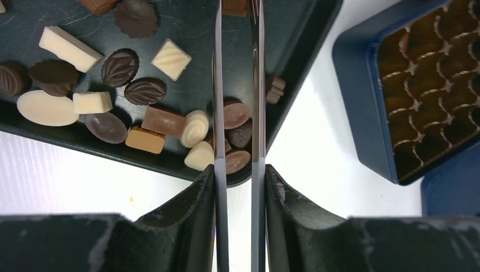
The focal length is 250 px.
### If the robot picked up the lid @ (x=450, y=183), which way would it have to carry it in the image to reach the tray @ (x=299, y=20), down or up? Format: JSON
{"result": "up"}

### Starting at the tray @ (x=299, y=20) in the picture, would you move down or up to reach the chocolate @ (x=120, y=66)? Format: JSON
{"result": "down"}

### Taking the tray @ (x=299, y=20) as the reference, is the lid @ (x=450, y=183) closer or farther from the camera's point of view? Format: JSON
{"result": "farther"}

### Seen from the camera, does the chocolate @ (x=120, y=66) have to move closer or farther to get over to the lid @ (x=450, y=183)? Format: JSON
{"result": "farther"}

